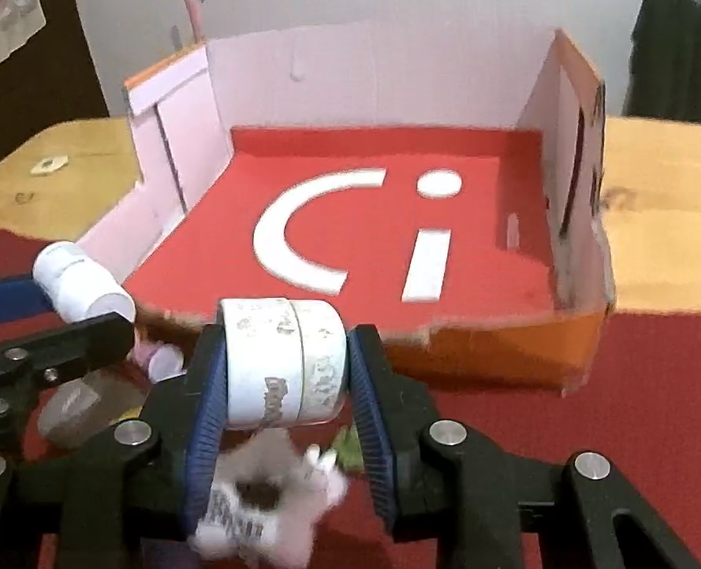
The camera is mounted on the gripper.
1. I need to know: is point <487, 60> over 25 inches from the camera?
No.
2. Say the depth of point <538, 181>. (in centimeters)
Its depth is about 32.9 centimeters.
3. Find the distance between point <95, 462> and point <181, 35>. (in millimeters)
About 1617 millimeters, straight-line.
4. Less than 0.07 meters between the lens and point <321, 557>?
No.
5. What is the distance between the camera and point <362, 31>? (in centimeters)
It's roughly 32.0 centimeters from the lens.
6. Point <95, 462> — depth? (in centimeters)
Around 6.5 centimeters.
